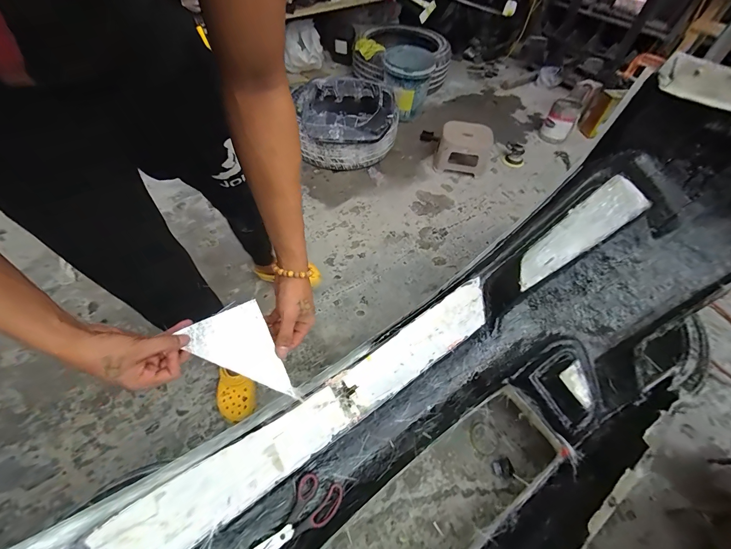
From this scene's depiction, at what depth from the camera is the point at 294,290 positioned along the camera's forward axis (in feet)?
1.513

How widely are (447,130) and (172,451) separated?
1727 millimetres

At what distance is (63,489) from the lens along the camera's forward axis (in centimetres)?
80.5

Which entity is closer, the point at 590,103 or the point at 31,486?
the point at 31,486

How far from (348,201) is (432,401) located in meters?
1.037

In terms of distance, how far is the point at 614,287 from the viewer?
77.6 centimetres

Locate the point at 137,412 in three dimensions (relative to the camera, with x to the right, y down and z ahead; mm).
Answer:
(-682, 412, 925)

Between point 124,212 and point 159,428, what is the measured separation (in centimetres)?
69.6

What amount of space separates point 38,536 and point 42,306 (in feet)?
1.338

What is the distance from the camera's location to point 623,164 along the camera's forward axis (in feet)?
2.589

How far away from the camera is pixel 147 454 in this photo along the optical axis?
85.9cm

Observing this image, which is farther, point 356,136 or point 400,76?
point 400,76

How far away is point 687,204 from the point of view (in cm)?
71.5

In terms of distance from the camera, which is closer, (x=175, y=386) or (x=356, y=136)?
(x=175, y=386)

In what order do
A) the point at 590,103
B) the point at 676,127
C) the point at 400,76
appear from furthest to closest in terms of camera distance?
the point at 590,103, the point at 400,76, the point at 676,127

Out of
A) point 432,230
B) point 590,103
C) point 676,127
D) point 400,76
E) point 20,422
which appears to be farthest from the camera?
point 590,103

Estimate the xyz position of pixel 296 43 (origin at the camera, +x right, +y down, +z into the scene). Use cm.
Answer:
(-51.3, -170.6, 229.7)

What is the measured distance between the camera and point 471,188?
1618 millimetres

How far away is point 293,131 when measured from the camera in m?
0.383

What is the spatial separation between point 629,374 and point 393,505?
669mm

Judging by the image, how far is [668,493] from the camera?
0.872 meters

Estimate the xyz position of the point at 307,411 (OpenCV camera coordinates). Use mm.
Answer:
(-122, 284, 645)

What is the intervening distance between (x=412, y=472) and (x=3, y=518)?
103.2 centimetres
